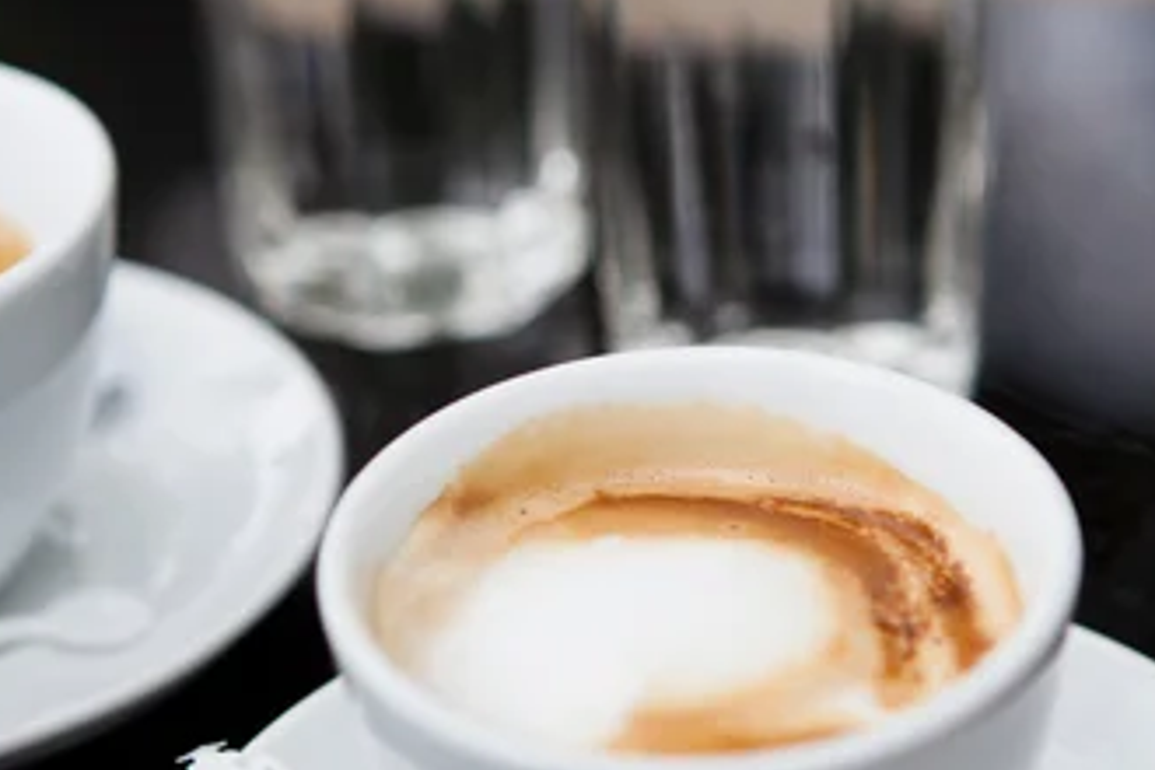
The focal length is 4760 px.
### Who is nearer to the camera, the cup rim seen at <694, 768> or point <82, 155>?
cup rim seen at <694, 768>

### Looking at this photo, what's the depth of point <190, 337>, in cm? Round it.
72

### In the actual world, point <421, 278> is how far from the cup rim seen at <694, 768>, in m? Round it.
0.29

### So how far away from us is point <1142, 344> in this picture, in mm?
741

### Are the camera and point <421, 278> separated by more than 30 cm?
Yes

